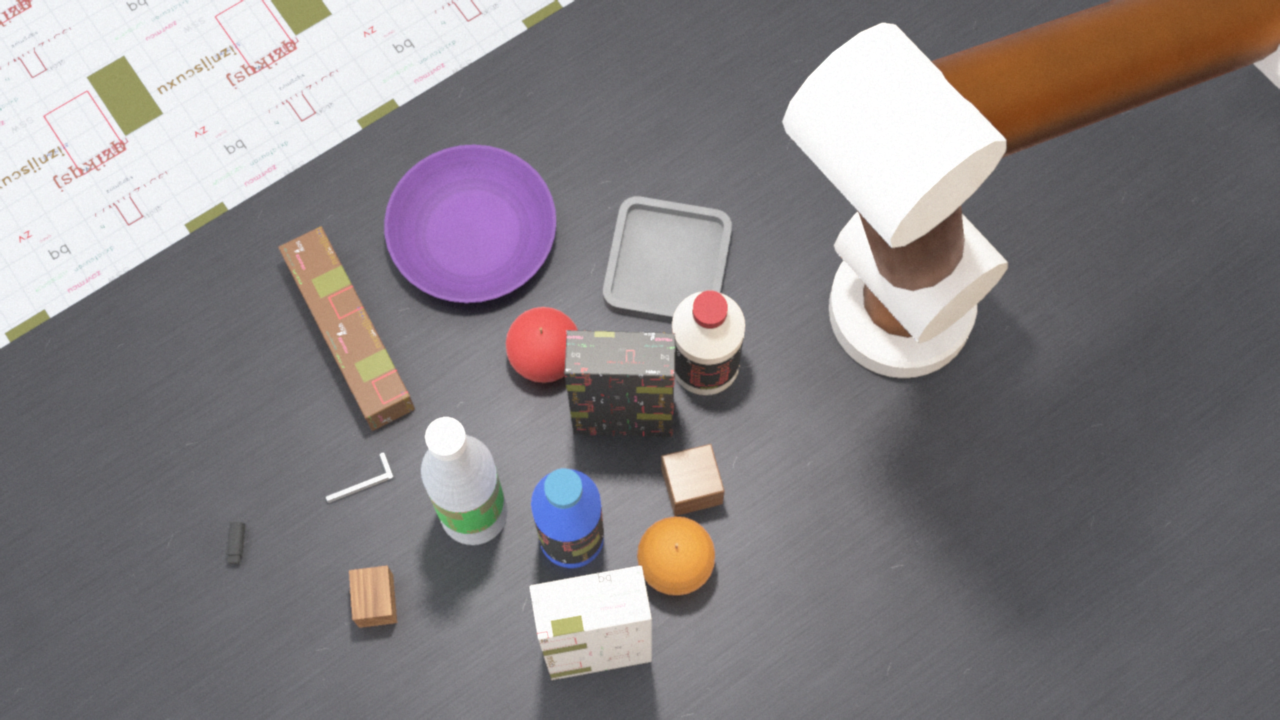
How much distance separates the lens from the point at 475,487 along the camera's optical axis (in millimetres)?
1415

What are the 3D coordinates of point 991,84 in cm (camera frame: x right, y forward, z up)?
(23.2, 115.7, 18.2)

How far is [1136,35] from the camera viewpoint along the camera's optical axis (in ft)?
3.983

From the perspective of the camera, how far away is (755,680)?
151.3 centimetres

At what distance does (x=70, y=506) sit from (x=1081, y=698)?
0.903 m

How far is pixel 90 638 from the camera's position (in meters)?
1.528

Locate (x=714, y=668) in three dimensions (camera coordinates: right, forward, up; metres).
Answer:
(0.064, 1.517, -0.266)

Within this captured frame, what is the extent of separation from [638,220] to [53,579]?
2.027ft

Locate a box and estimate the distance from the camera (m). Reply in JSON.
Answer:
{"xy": [593, 622], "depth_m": 1.337}

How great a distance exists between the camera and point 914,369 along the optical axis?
157.9cm

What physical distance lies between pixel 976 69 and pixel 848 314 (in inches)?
17.87

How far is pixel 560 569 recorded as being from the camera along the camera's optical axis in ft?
5.073

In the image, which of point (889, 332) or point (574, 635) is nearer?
point (574, 635)

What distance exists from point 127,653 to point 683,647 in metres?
0.482

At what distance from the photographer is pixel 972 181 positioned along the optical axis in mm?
1167

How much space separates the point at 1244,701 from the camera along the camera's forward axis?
1505mm

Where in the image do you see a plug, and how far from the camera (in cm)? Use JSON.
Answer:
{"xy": [235, 542], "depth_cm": 154.3}

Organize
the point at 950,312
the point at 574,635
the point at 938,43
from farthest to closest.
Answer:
the point at 938,43
the point at 950,312
the point at 574,635

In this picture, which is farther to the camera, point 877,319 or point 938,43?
point 938,43
